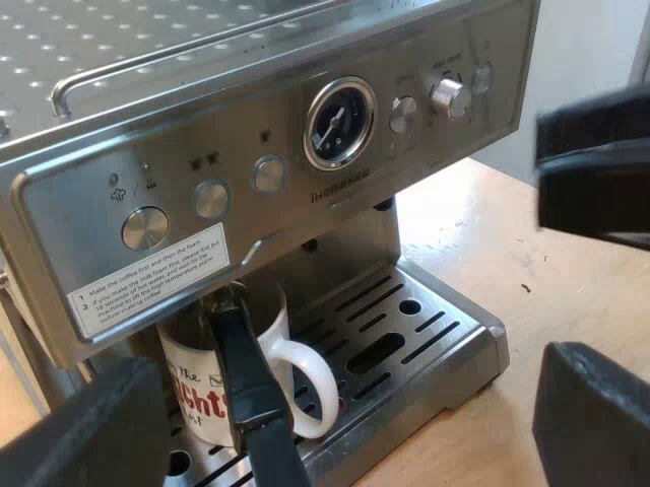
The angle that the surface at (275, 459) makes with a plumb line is 87°.
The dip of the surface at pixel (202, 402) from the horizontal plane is 89°.
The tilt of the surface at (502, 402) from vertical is 90°.
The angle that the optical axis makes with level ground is 37°.
